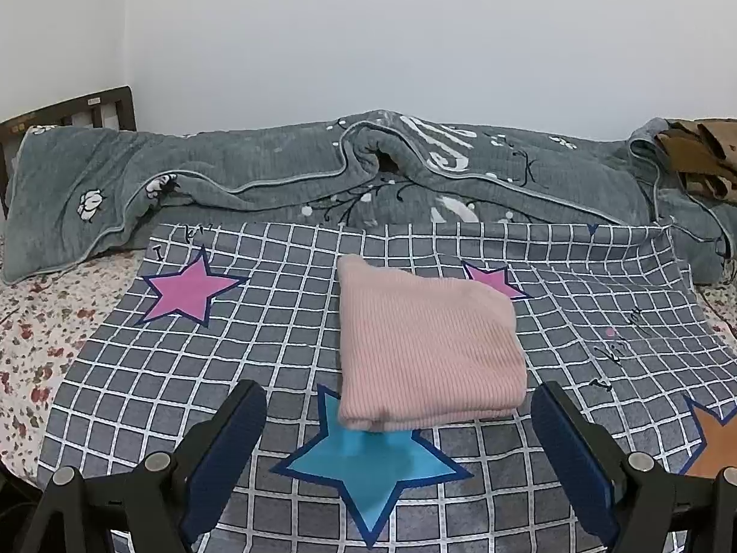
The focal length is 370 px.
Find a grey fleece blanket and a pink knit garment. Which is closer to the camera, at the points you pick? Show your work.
Grey fleece blanket: pixel (87, 192), depth ≈ 56.3 cm
Pink knit garment: pixel (429, 351), depth ≈ 35.9 cm
Depths: 35.9 < 56.3
Closer to the camera: pink knit garment
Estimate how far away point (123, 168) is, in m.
0.634
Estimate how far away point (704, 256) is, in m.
0.599
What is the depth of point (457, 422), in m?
0.346
